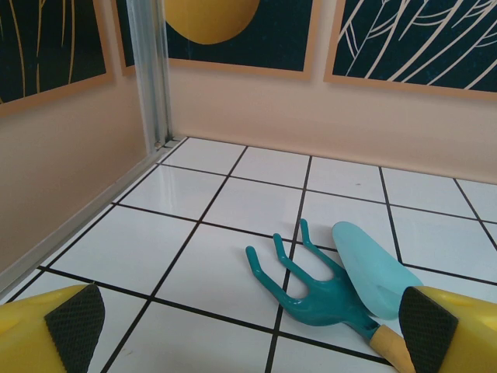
How much lateral travel brings the tool tip in line with the fork seen at (325, 301)?
Answer: right by 2.3 in
How far forward until the jaws are level with the fork seen at (325, 301)?
Answer: about 4.0 in
State the up/down offset of the fork seen at (325, 301) from the gripper's pointing line in the gripper's own frame.
Answer: down by 4.3 in
